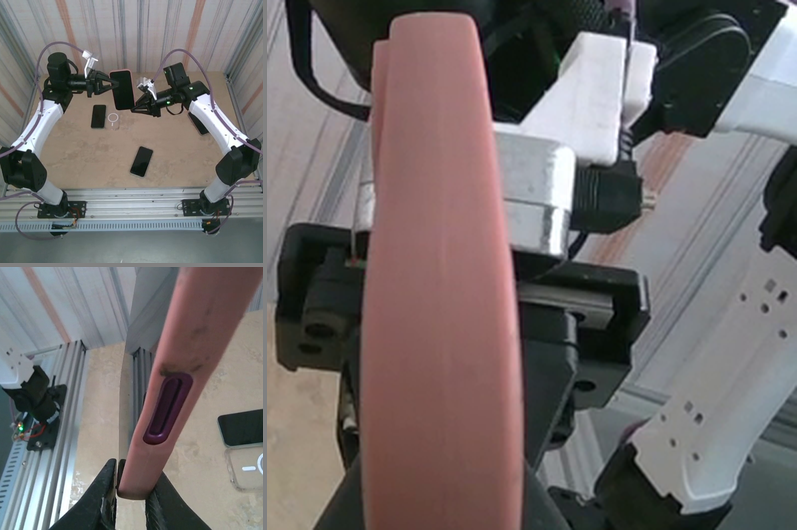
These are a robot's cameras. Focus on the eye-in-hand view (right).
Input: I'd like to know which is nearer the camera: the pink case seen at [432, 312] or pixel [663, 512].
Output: the pink case seen at [432, 312]
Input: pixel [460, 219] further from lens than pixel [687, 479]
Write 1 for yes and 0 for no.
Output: 0
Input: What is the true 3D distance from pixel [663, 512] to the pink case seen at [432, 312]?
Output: approx. 55.6 centimeters
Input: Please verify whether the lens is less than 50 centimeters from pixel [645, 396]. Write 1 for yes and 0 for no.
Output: 0
